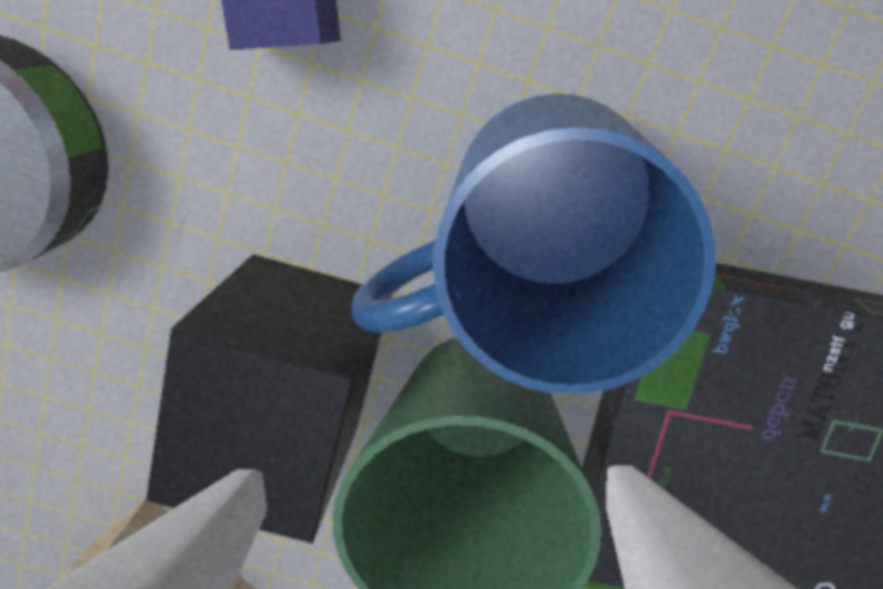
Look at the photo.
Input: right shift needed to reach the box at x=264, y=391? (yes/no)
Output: No
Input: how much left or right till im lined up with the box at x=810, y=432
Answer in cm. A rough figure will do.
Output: Just about 13 cm right.
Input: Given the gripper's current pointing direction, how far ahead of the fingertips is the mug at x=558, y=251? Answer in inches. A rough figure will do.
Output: Estimated 7 in.
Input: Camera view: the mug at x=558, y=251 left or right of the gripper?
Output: Right, I think.
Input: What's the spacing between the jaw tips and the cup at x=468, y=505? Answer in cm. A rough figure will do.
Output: The fingertips are 19 cm from the cup at x=468, y=505.
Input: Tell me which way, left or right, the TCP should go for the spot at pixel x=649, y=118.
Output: Right!
